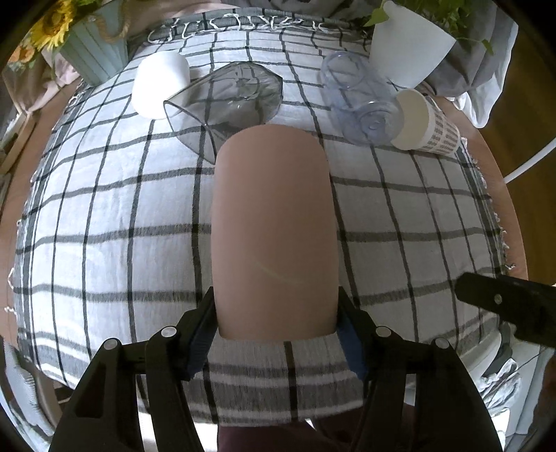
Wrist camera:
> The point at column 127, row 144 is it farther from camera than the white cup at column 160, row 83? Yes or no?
Yes
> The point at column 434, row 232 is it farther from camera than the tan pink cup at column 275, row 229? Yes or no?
Yes
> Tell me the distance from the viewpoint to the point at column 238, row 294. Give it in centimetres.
About 8.3 centimetres
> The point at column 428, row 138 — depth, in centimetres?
About 16.0 centimetres
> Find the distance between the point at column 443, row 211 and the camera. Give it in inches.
About 7.3 inches
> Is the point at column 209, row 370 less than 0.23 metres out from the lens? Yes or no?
Yes
